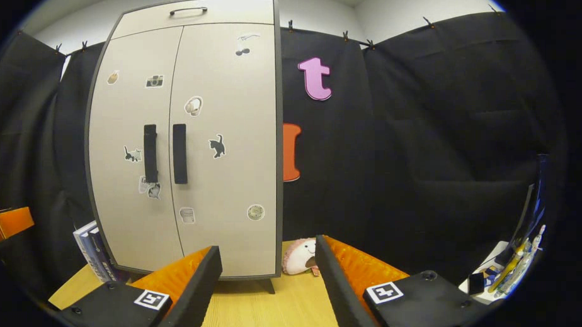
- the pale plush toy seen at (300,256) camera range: 768mm.
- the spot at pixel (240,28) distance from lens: 420mm.
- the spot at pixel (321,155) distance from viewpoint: 1174mm.
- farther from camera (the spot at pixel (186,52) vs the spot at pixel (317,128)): The spot at pixel (317,128).
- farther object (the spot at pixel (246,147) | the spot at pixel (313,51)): The spot at pixel (313,51).
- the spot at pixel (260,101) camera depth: 457mm.
